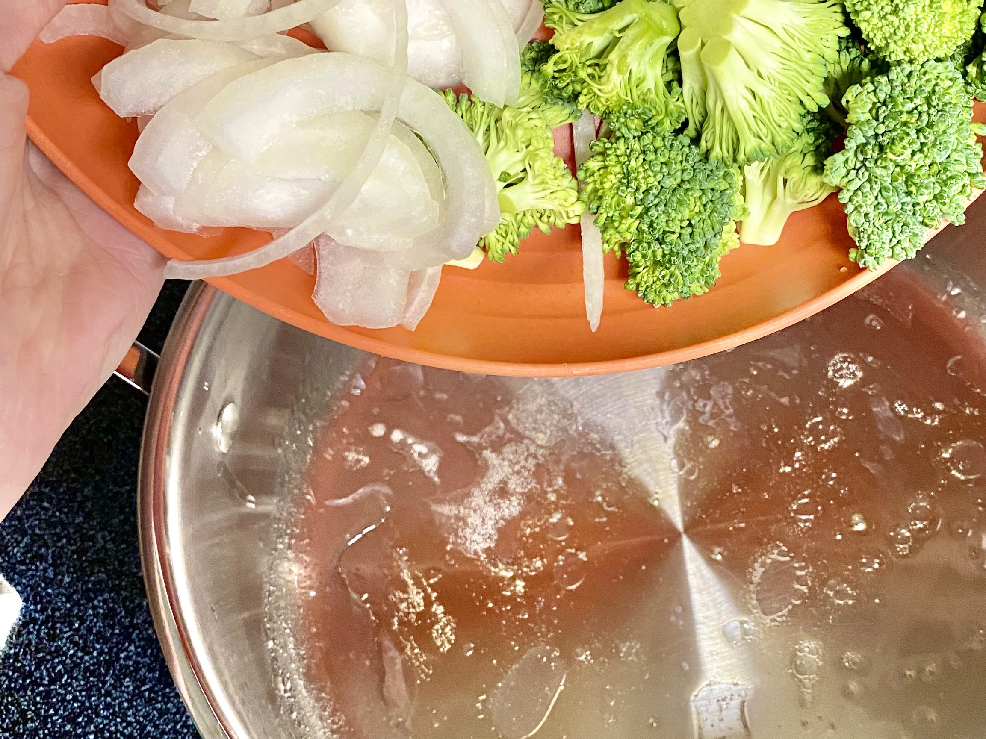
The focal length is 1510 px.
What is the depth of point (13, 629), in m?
0.40
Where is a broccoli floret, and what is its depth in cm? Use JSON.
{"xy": [905, 157], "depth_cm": 32.4}
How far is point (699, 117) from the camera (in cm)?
34.3
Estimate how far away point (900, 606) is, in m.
0.39
